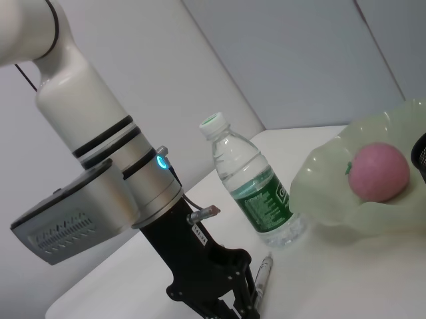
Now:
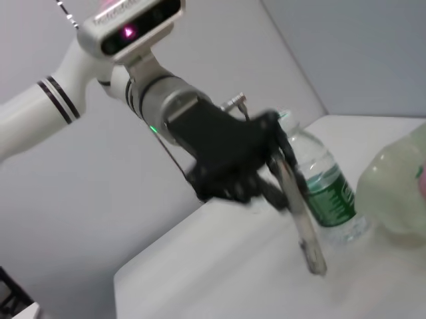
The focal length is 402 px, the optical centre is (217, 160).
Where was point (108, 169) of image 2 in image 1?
[36, 195]
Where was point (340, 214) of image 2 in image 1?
[276, 217]
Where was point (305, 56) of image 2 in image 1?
[238, 72]
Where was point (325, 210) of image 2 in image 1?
[261, 213]
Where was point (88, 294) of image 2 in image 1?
out of view
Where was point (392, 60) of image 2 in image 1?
[318, 69]
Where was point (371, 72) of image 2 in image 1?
[300, 83]
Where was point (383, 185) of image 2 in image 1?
[316, 185]
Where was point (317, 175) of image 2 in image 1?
[252, 180]
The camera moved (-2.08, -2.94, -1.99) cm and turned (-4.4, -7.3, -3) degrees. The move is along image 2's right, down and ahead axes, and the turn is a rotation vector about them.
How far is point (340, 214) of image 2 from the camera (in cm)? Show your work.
In image 1: (276, 217)
Lens distortion: small
With the camera's turn undone = (276, 217) rotated by (4.4, 7.3, 3) degrees = (327, 191)
Disparity in y = 191 - 214 = -23 px
Pixels from centre = 191 - 160 = 31 px
Depth = (focal length * move down - pixels from centre * move ahead) / disparity = (402 * (-2.94) - 31 * (-1.99)) / (-23) = (-1181.88 - (-61.69)) / (-23) = -1120.19 / (-23) = 48.7 cm
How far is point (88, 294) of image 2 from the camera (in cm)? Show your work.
In image 1: out of view, so can't triangulate
Depth ~ 87.0 cm
